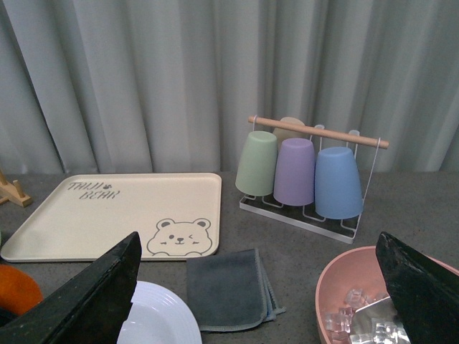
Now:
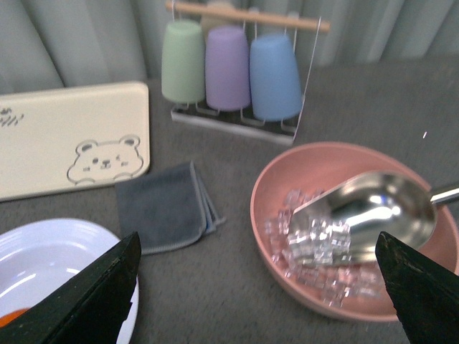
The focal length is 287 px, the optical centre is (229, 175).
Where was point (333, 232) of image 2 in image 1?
[399, 339]
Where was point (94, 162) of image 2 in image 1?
[170, 237]
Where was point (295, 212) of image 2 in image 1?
[356, 312]
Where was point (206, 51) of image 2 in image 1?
[278, 155]
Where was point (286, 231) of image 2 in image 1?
[348, 331]
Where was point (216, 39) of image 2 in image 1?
[288, 147]
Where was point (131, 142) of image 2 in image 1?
[203, 224]
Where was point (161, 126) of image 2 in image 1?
[230, 213]
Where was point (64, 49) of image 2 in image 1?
[160, 144]
